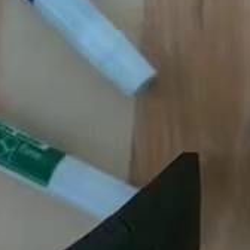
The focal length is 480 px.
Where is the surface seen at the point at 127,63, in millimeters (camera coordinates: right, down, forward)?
(1, -13, 100)

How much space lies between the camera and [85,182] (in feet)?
0.344

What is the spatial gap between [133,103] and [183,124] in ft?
0.039

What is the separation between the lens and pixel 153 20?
0.336 feet

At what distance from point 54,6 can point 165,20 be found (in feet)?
0.075

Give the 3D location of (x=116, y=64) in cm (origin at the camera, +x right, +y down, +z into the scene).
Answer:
(-0.1, -1.2, 10.0)

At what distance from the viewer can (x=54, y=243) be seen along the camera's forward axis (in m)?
0.118

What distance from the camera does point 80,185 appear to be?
105 millimetres

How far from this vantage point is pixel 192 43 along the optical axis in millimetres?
101

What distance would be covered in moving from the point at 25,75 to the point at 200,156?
43 millimetres

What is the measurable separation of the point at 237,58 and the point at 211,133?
0.055ft

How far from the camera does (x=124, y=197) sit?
0.103 meters

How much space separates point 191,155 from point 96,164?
0.022 metres

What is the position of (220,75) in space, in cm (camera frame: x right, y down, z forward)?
(2.0, -1.0, 10.0)

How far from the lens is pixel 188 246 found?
0.274 ft

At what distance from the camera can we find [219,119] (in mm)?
101

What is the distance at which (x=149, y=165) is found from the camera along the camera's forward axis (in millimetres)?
108
